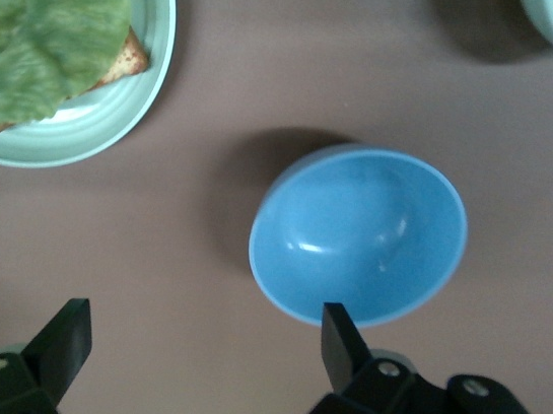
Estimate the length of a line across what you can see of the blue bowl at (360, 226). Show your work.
Actual size: about 13.4 cm
Edge pixels: (252, 231), (465, 240)
Size in the image = sqrt((465 - 252)^2 + (240 - 231)^2) = 213 px
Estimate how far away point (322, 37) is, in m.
0.245
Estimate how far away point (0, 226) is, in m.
0.309
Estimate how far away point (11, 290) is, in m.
0.338
